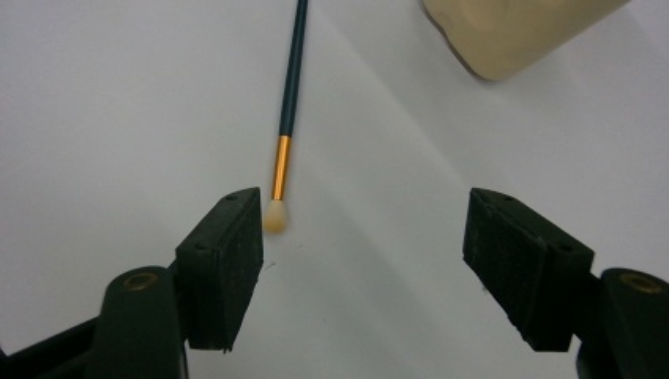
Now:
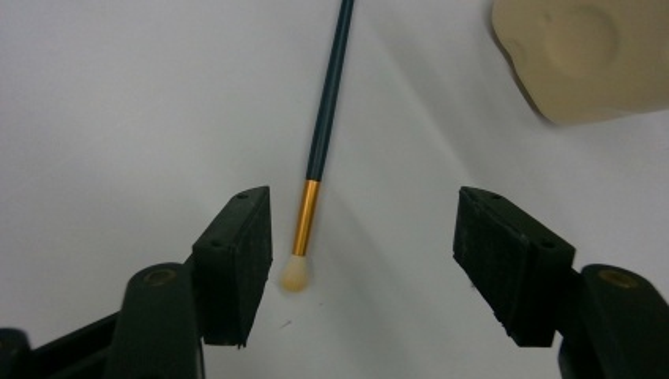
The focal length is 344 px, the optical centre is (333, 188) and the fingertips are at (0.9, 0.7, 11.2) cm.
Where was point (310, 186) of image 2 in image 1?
[283, 141]
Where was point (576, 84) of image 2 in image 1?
[492, 37]
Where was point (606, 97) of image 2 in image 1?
[514, 41]
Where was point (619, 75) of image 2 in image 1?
[517, 19]
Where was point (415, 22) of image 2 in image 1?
[361, 8]
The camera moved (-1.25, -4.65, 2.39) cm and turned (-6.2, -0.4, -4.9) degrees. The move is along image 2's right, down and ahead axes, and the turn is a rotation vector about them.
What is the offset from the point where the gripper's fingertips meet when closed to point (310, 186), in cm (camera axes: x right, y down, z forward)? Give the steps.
In image 1: (283, 141)
Lens distortion: small
Without the rotation = (283, 141) rotated by (6.2, 0.4, 4.9) degrees = (290, 98)
Disparity in y = 98 - 186 = -88 px
Pixels from centre = 98 - 188 = -90 px
Depth = (focal length * move down - pixels from centre * move ahead) / disparity = (344 * (-4.65) - (-90) * 2.39) / (-88) = (-1599.6 - (-215.1)) / (-88) = -1384.5 / (-88) = 15.7 cm
Right of the camera = (x - centre x) * depth / focal length = (310 - 333) * 15.7 / 344 = -1.0 cm
Down from the camera = (y - centre y) * depth / focal length = (186 - 188) * 15.7 / 344 = -0.1 cm
Offset = (right, down, depth) - fingertips = (-1.0, -0.1, 15.7) - (0.9, 0.7, 11.2) = (-1.9, -0.8, 4.5) cm
Would closing now pinch that exact spot? no
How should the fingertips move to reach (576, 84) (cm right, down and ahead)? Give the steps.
In image 1: (492, 37)
Lens distortion: small
Without the rotation = (492, 37) rotated by (6.2, 0.4, 4.9) degrees = (518, 5)
Disparity in y = 5 - 84 = -79 px
Pixels from centre = 5 - 188 = -183 px
Depth = (focal length * move down - pixels from centre * move ahead) / disparity = (344 * (-4.65) - (-183) * 2.39) / (-79) = (-1599.6 - (-437.37)) / (-79) = -1162.23 / (-79) = 14.7 cm
Right of the camera = (x - centre x) * depth / focal length = (576 - 333) * 14.7 / 344 = 10.4 cm
Down from the camera = (y - centre y) * depth / focal length = (84 - 188) * 14.7 / 344 = -4.4 cm
Offset = (right, down, depth) - fingertips = (10.4, -4.4, 14.7) - (0.9, 0.7, 11.2) = (9.5, -5.1, 3.5) cm
Would closing now pinch that exact spot? no
